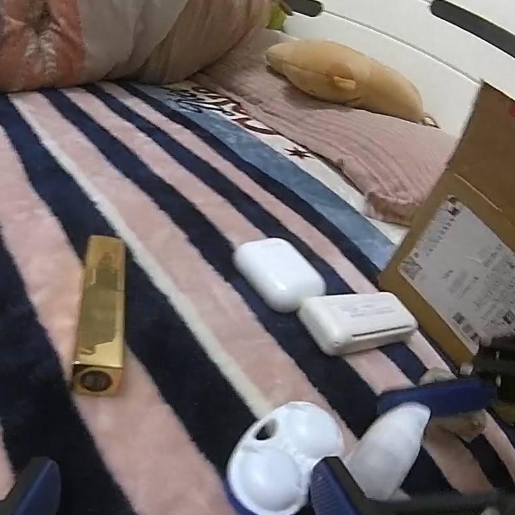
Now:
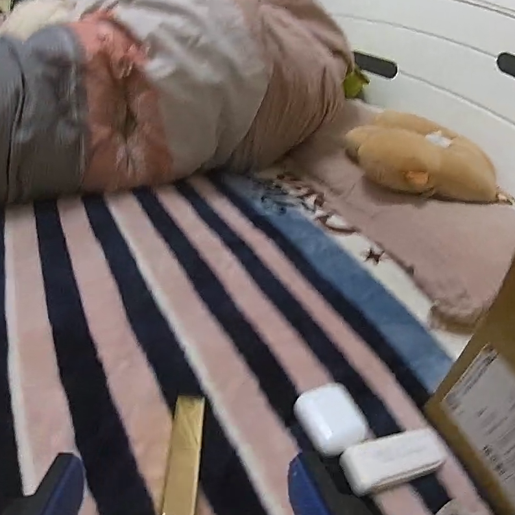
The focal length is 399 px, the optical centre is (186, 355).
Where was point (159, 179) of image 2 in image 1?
[68, 80]
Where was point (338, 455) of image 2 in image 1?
[295, 310]
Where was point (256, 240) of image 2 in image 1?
[172, 128]
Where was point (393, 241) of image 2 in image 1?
[319, 140]
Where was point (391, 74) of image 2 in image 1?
[314, 12]
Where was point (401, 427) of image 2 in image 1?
[358, 292]
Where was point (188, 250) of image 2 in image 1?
[98, 130]
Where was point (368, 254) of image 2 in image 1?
[292, 151]
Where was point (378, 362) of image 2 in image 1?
[319, 234]
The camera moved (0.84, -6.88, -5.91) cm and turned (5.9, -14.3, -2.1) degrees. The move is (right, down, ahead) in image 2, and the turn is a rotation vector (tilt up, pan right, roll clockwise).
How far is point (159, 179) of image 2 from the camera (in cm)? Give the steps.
In image 1: (68, 80)
Lens distortion: too large to triangulate
Estimated depth: about 52.8 cm
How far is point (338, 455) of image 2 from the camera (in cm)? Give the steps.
In image 1: (295, 310)
Lens distortion: too large to triangulate
Estimated depth: about 25.6 cm
